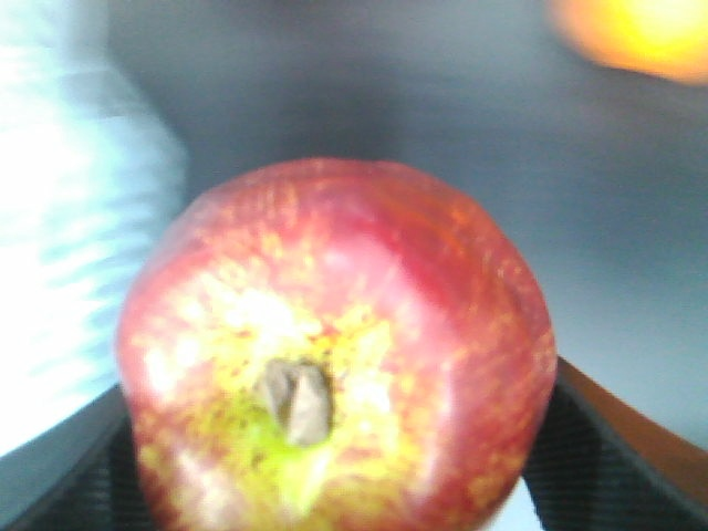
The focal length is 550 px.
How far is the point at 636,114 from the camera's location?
0.324m

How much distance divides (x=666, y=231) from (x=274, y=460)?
28.8 centimetres

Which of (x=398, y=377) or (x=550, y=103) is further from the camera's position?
(x=550, y=103)

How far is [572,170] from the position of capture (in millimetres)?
319

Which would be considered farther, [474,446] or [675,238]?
[675,238]

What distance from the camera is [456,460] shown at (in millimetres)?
88

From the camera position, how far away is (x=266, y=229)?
0.084 m

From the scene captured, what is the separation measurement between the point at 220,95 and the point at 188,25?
4.4 cm

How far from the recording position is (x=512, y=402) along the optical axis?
0.283 ft

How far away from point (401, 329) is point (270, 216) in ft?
0.087

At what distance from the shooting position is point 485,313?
0.272 feet

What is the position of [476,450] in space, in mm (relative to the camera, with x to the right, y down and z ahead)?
(19, 32, 89)

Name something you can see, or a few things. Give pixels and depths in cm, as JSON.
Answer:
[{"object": "dark red apple", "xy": [333, 349], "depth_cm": 8.3}]

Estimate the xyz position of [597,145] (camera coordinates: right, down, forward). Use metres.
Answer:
(0.141, -0.061, 0.322)

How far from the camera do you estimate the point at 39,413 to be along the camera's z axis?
0.269m

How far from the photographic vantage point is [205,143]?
35.1 centimetres

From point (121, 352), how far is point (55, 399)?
21.3 cm

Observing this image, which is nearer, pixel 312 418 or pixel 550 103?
pixel 312 418
